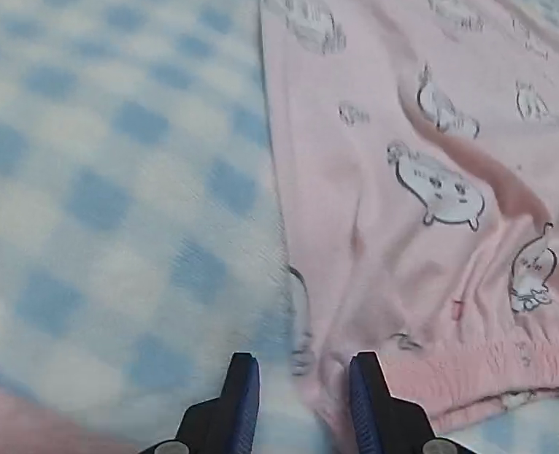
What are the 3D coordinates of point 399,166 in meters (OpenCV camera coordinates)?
(0.043, -0.022, 0.158)

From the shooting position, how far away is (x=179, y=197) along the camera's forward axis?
11.8 centimetres

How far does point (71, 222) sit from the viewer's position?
103 mm

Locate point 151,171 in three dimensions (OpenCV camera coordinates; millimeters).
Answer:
(-35, -15, 118)

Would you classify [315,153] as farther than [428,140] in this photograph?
No

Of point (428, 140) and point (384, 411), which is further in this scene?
point (428, 140)

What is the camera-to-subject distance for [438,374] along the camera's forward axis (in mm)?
128

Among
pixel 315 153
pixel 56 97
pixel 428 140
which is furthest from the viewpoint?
pixel 428 140

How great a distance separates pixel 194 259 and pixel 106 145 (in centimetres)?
4.0

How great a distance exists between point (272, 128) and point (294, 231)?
0.123 feet

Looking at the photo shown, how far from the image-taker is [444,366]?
0.13 m

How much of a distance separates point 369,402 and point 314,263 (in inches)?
1.80

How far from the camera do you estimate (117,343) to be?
0.10 m

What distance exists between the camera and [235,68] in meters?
0.15

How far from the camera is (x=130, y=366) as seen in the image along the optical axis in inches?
3.81

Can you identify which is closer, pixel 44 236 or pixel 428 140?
pixel 44 236

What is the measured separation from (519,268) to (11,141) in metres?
0.18

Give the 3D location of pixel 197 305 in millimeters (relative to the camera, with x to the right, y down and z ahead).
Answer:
(-20, 19, 109)

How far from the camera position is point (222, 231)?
4.71 inches

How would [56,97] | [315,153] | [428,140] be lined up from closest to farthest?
1. [56,97]
2. [315,153]
3. [428,140]

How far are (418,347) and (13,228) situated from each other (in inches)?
4.70

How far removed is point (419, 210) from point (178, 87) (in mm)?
91

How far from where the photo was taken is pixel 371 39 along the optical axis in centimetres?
19.1
